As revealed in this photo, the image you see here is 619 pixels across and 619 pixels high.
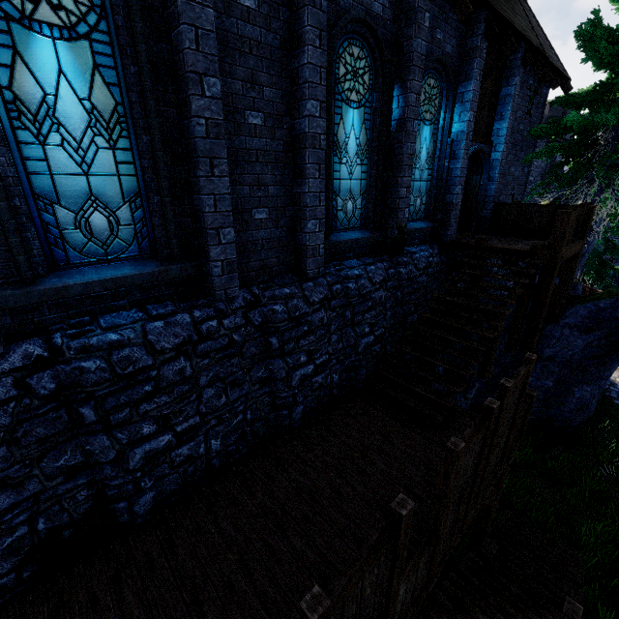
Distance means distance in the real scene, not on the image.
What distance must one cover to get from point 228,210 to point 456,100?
808 centimetres

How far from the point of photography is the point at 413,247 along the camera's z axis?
9422 mm

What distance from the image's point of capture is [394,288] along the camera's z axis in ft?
27.1

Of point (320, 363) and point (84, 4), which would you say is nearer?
point (84, 4)

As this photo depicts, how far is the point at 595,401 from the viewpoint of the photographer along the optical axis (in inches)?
498

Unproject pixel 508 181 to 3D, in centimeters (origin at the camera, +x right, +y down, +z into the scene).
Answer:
(836, -539, 1302)

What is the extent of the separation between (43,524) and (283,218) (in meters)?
5.71

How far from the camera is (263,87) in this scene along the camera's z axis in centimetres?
503

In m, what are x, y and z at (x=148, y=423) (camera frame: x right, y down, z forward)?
(-2.33, 1.64, 4.48)

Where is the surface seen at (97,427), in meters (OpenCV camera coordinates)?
(-2.82, 1.56, 4.11)

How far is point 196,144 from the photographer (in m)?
4.23

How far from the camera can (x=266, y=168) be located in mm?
5453

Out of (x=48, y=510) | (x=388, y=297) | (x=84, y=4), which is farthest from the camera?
(x=388, y=297)

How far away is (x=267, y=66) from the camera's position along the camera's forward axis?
498 cm

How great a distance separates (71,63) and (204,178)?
1.78m

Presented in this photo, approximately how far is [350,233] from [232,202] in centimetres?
312

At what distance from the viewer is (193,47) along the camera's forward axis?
3.87 metres

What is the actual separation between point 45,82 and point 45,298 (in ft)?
7.98

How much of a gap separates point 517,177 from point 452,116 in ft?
22.8

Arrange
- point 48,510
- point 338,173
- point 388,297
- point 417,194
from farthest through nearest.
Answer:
point 417,194, point 388,297, point 338,173, point 48,510

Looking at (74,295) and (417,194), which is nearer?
(74,295)

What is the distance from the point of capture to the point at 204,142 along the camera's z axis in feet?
14.0

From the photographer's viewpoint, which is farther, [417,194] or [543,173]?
[543,173]
